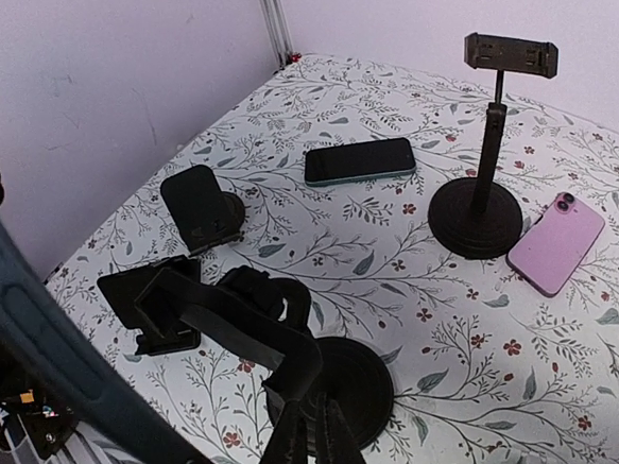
The pink phone lies at roughly 32.8 cm from the camera.
I need to move sideways to line up with the pink phone, and the move is 26.4 cm right.
